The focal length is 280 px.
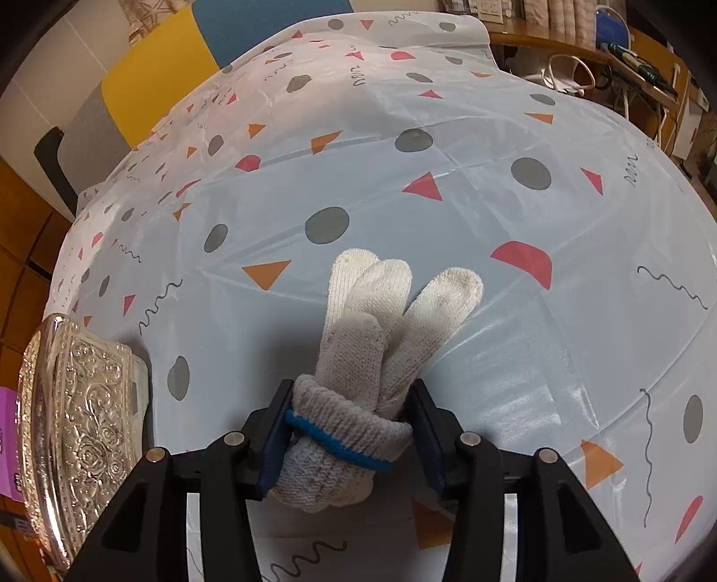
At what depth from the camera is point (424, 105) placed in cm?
19.0

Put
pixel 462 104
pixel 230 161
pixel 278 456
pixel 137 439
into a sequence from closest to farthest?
pixel 278 456 < pixel 137 439 < pixel 462 104 < pixel 230 161

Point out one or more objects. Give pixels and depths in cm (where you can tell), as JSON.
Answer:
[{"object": "silver box", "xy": [80, 430]}, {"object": "patterned bed cover", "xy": [516, 358], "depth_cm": 11.1}]

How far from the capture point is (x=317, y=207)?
0.182 metres

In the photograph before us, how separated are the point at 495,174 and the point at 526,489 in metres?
0.183

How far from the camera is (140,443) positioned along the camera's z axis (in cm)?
13.2

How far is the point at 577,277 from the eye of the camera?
0.374ft

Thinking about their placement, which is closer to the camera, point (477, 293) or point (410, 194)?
point (477, 293)

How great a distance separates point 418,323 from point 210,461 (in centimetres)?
10.0

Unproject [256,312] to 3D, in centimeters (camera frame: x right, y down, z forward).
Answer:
(-5.9, 0.0, 16.3)

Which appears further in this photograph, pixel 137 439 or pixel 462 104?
pixel 462 104

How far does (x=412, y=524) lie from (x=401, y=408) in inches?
2.25

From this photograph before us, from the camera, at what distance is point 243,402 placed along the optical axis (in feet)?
0.465

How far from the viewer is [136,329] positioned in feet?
0.651

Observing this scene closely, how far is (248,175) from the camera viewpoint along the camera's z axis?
0.738 feet

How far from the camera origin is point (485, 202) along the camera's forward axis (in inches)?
5.83

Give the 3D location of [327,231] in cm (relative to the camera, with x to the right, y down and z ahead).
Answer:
(-1.6, -5.2, 17.2)

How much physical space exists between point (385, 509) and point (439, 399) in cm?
5.8
